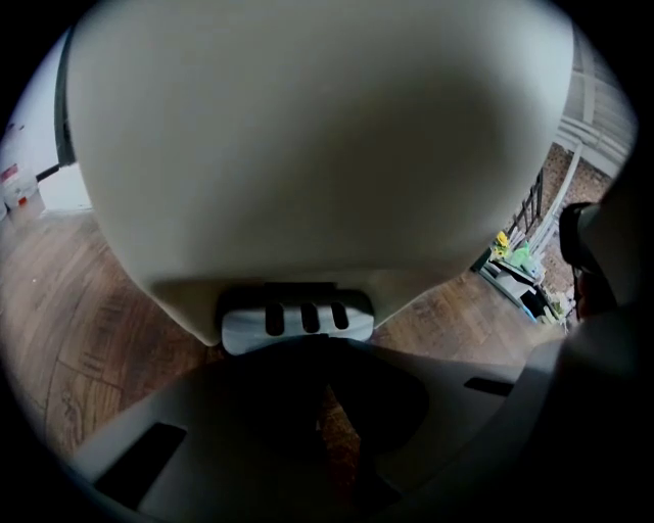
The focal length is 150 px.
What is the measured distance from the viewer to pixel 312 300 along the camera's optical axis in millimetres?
115

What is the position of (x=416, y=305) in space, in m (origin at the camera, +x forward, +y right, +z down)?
(0.219, 0.138, 0.071)

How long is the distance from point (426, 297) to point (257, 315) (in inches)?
10.49

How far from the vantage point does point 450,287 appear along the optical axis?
0.299 meters

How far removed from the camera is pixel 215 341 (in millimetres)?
107

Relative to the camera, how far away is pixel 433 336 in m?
0.183

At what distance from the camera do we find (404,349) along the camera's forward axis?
0.158m

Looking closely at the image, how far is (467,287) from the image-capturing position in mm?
332

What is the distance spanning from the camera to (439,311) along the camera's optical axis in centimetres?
22.7

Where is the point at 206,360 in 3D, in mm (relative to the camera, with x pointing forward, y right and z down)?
(98, -104, 85)

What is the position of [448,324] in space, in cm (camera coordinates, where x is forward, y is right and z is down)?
(20.9, 20.0, 10.6)

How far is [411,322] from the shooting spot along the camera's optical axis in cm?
19.2

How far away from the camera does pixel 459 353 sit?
170mm
